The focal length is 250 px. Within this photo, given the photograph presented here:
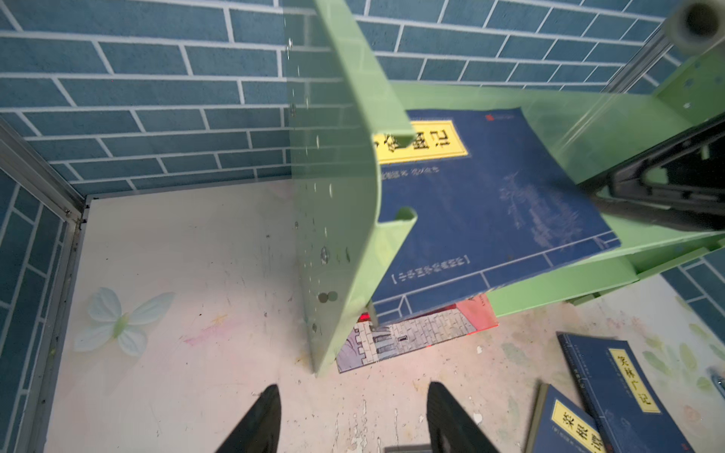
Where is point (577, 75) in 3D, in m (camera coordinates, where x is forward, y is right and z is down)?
(0.584, 0.513, -0.368)

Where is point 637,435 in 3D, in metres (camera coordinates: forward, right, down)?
(0.376, 0.424, 0.258)

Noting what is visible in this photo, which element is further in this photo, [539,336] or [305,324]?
[539,336]

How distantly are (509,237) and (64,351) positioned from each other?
1.699ft

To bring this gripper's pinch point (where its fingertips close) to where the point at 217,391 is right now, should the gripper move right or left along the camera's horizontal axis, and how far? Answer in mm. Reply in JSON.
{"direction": "left", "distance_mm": 177}

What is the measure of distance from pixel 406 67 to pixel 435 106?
28.0 cm

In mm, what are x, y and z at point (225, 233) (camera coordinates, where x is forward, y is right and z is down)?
(448, -225, -23)

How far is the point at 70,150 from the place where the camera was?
0.392 meters

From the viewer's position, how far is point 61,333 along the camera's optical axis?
34.0cm

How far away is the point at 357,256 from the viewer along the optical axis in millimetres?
84

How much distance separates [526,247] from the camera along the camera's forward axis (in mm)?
155

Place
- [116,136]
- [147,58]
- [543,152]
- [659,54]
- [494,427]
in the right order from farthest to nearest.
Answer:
[659,54] → [116,136] → [494,427] → [147,58] → [543,152]

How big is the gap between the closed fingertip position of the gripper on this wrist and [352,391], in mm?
302

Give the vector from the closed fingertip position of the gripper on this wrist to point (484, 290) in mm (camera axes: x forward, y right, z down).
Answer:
(43, 71, -29)

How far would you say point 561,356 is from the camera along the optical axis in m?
0.446

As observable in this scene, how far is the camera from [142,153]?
16.97 inches

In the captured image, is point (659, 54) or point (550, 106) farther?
point (659, 54)

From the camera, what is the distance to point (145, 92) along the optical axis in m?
0.361

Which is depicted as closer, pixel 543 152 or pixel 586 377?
pixel 543 152

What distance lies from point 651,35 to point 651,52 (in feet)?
0.121

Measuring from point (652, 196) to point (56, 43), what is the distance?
56.5 centimetres

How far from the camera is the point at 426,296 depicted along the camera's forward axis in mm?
128

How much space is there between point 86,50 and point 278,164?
287 mm

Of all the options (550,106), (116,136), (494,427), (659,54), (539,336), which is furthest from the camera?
(659,54)

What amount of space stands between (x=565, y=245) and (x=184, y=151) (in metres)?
0.545

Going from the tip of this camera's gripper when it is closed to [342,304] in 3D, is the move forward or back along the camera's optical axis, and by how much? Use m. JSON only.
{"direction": "forward", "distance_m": 0.023}

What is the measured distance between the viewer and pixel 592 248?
16.5cm
